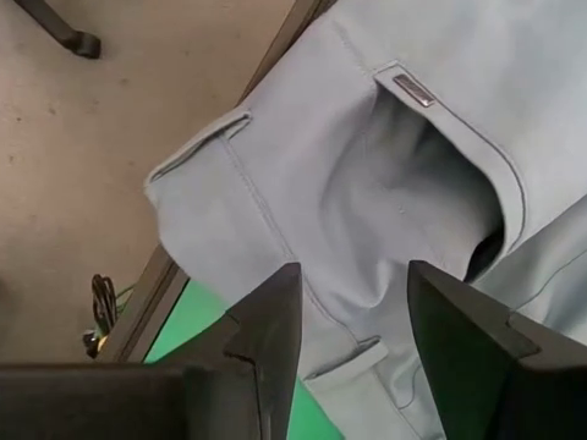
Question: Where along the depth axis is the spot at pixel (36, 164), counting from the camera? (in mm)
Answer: It's about 930 millimeters away.

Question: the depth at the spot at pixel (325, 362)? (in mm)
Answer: Roughly 207 millimeters from the viewpoint.

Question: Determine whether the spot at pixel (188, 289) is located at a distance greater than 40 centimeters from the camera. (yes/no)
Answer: No

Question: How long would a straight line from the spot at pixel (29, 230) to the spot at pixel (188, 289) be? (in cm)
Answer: My estimate is 93.9 centimeters.

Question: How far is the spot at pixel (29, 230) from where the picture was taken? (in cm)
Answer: Its depth is about 95.4 centimeters.

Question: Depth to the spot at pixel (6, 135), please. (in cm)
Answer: It's roughly 90.8 centimeters from the lens.

